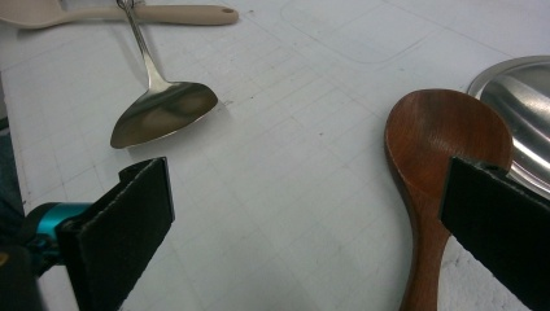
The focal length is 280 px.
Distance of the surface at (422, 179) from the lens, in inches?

6.5 in

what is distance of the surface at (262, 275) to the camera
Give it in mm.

156 mm

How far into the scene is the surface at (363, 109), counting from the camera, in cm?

21.7 cm

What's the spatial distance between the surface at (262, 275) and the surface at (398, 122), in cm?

13.0 cm

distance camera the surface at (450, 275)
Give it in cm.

14.6 cm

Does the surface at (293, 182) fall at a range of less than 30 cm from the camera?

yes

